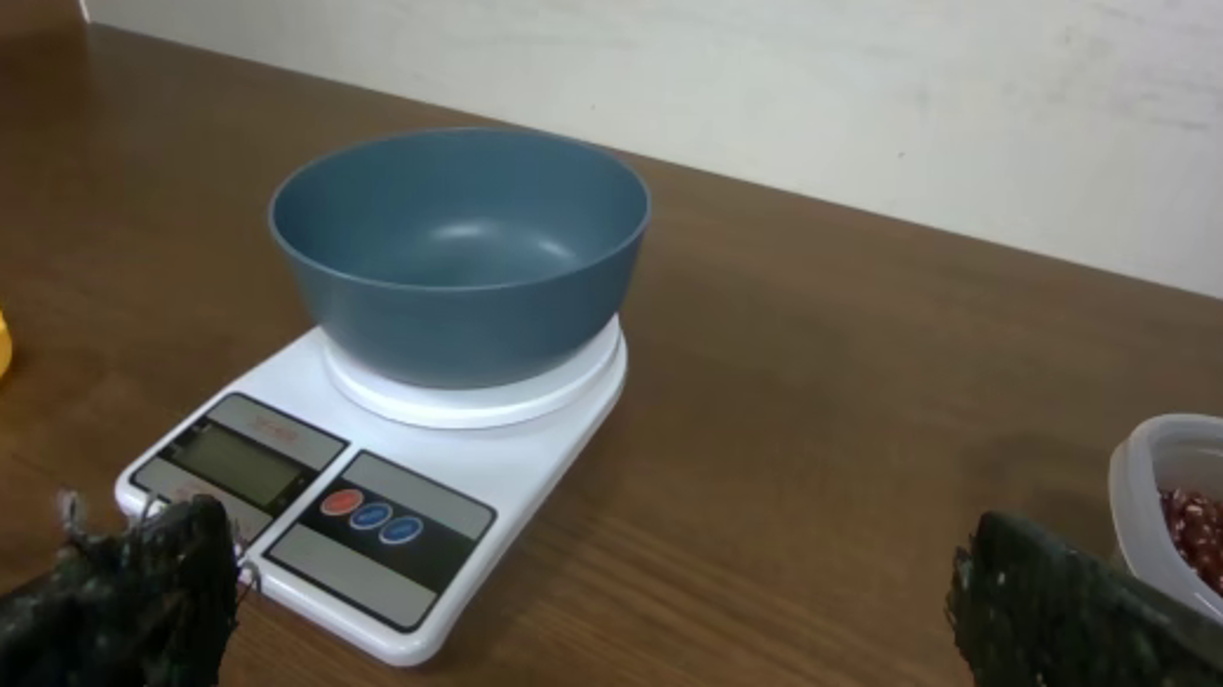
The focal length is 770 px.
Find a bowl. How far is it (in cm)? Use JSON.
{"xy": [459, 231], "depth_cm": 42.4}
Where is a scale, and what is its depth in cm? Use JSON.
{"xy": [382, 478], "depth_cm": 30.4}
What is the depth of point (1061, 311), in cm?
49.7
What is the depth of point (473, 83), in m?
0.733
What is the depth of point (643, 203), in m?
0.349
